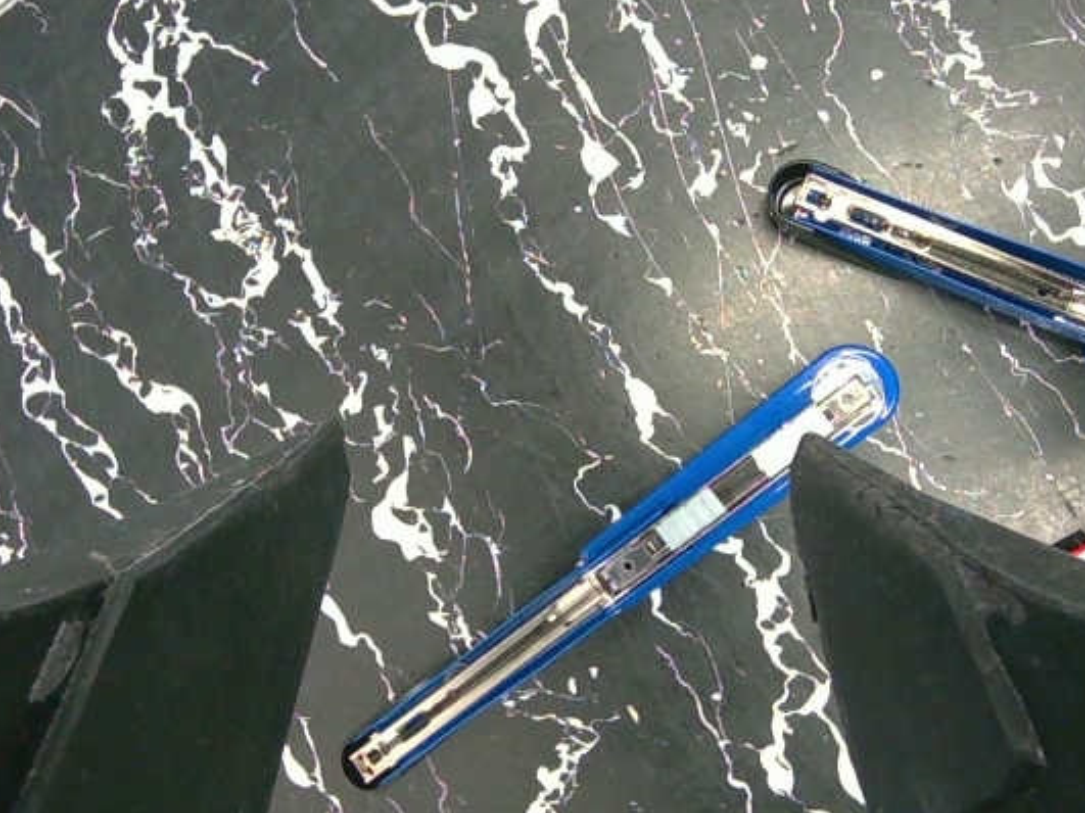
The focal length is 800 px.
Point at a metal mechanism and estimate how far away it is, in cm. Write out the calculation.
Pixel: (632, 558)
Edges: (349, 776), (874, 372)
Apparent size = sqrt((874 - 349)**2 + (776 - 372)**2) = 662 px
True size ~ 27.8 cm
Depth = focal length * true size / apparent size = 800 * 27.8 / 662 = 33.6 cm
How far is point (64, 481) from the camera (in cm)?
41.2
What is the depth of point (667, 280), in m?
0.348
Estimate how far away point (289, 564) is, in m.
0.119
